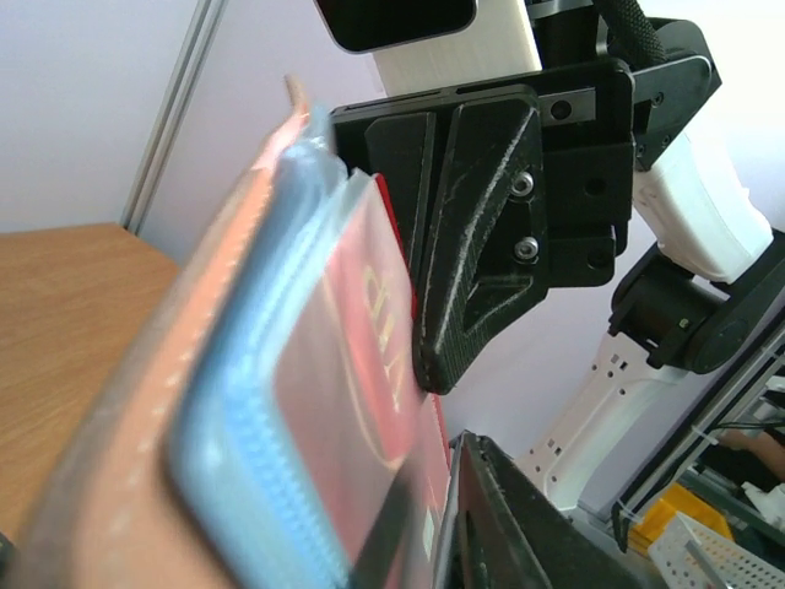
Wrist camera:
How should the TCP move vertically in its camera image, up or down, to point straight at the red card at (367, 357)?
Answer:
up
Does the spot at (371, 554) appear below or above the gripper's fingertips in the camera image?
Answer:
below
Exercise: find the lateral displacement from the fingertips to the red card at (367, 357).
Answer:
0.4 cm left
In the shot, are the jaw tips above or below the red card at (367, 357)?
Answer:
below
